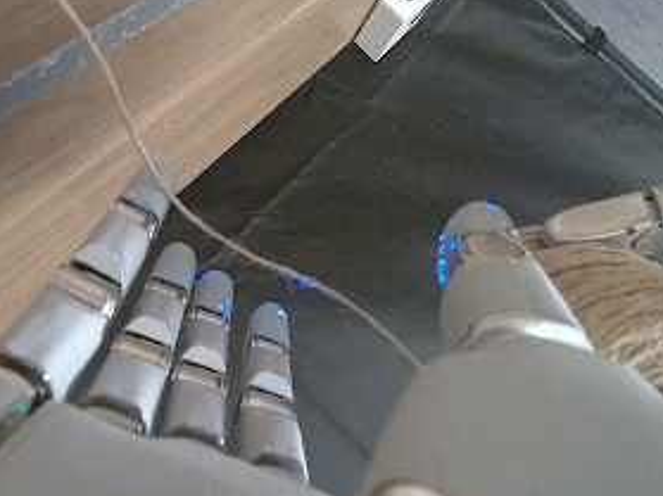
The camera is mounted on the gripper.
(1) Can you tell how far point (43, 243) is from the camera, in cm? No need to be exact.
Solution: 34 cm.
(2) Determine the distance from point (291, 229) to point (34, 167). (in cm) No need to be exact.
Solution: 35 cm.
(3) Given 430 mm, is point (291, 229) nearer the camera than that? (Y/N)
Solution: N.
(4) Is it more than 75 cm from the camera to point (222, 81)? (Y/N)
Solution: N.
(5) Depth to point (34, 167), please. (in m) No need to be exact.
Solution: 0.27 m.
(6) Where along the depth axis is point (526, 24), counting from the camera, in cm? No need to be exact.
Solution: 99 cm.
